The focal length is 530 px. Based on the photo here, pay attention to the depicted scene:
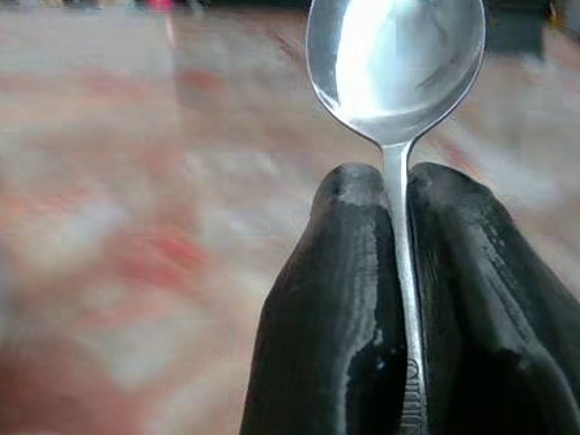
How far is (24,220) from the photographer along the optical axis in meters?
0.284

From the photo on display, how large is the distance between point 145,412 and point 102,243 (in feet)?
0.361

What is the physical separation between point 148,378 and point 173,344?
0.017m

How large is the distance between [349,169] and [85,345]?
14.6cm

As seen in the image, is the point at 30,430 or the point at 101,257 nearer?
the point at 30,430

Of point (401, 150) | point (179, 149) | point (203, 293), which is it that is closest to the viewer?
point (401, 150)

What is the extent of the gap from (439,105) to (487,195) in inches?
1.58

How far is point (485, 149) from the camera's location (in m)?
0.367

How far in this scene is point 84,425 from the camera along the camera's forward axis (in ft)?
0.562

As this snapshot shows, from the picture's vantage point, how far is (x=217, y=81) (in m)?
0.502

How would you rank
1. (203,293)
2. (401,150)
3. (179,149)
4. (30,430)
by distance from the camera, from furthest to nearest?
1. (179,149)
2. (203,293)
3. (30,430)
4. (401,150)

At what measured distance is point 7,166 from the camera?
0.342 meters

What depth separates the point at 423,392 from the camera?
7.1 cm

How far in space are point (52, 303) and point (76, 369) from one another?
4.2 centimetres

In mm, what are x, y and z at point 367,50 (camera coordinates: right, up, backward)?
(18, 37, -118)

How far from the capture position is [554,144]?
37.7cm

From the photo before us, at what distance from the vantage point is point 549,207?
29.9cm

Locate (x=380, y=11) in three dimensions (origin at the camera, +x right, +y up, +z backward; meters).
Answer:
(0.020, 0.046, -0.117)

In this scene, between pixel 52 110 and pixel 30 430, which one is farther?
pixel 52 110

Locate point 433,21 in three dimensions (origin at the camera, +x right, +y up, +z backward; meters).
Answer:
(0.032, 0.043, -0.115)

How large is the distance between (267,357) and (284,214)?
222 millimetres

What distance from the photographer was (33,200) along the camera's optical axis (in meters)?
0.302

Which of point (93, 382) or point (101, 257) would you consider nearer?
point (93, 382)
